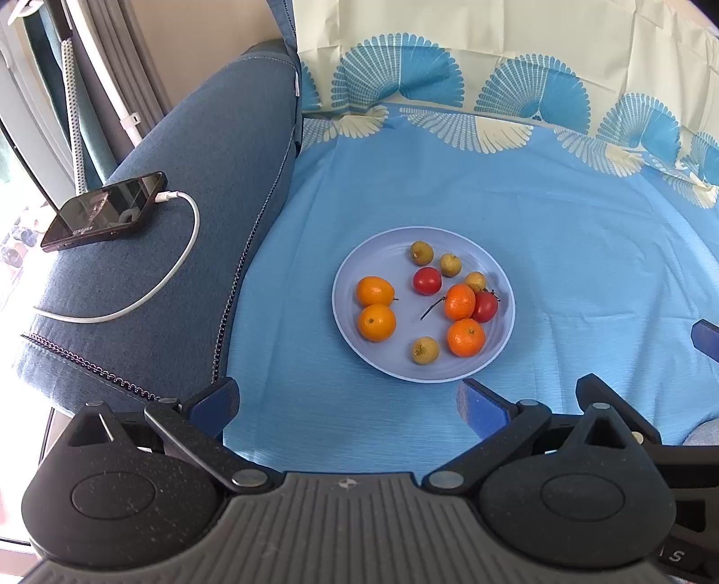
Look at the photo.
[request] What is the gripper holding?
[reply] Nothing
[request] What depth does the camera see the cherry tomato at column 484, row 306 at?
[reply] ~0.321 metres
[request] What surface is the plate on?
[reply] The plate is on a blue cloth with a cream border and fan-shaped patterns.
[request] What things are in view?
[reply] A plate of small round fruits, a phone with a white cable, a blue and cream cloth, a dark blue padded armrest and a black gripper are in view.
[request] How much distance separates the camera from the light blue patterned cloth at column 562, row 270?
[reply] ~0.366 metres
